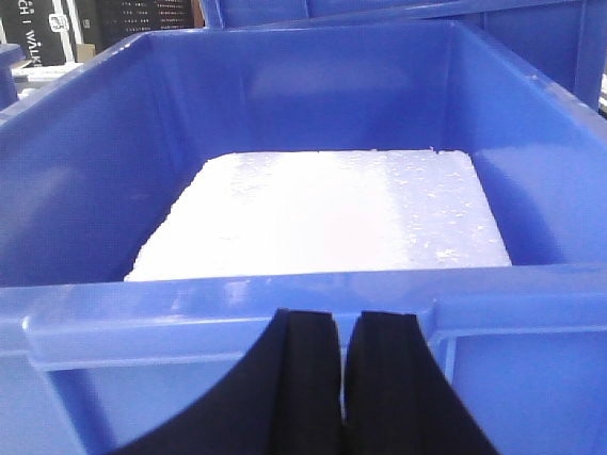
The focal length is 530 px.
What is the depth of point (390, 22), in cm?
55.2
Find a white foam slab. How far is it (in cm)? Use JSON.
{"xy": [259, 213], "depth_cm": 39.8}
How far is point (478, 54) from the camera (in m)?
0.471
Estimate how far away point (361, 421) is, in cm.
8.3
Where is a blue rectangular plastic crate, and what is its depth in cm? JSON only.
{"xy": [558, 345], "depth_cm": 18.4}
